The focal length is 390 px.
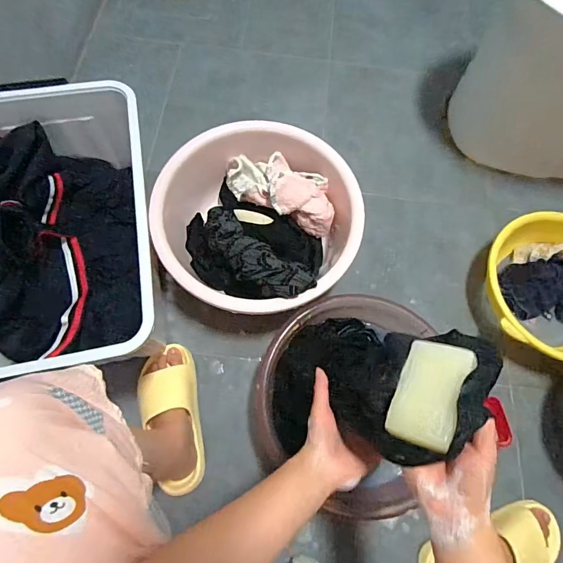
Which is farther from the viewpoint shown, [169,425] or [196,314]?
[196,314]

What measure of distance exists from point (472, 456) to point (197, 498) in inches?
19.23

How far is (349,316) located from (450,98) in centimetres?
66.4

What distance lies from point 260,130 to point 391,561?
31.15 inches

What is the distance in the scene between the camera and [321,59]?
0.998m

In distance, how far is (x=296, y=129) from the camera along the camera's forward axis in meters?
0.743

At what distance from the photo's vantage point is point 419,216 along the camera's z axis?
0.864m

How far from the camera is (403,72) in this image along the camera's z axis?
97.9 cm

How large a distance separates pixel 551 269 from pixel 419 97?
0.519 m

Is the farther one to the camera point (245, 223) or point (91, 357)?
point (245, 223)

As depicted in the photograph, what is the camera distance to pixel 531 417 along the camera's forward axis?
766 millimetres

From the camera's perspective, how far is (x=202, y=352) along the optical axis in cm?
76.9

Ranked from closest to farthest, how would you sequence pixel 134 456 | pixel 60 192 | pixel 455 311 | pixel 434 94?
1. pixel 134 456
2. pixel 60 192
3. pixel 455 311
4. pixel 434 94

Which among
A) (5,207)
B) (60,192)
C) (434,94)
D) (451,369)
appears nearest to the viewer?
(451,369)

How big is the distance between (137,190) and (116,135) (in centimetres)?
22.3

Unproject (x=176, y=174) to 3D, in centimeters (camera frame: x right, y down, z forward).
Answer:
(-19.6, -20.0, 71.5)

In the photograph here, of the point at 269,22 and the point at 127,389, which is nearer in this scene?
the point at 127,389

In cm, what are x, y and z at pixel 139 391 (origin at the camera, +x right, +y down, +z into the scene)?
(-25.6, 19.6, 71.6)

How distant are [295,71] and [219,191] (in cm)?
41.9

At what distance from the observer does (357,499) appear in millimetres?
714

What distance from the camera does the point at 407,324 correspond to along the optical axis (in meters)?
0.699

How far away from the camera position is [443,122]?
3.226ft

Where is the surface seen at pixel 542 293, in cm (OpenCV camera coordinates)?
(54.6, 2.3, 82.4)
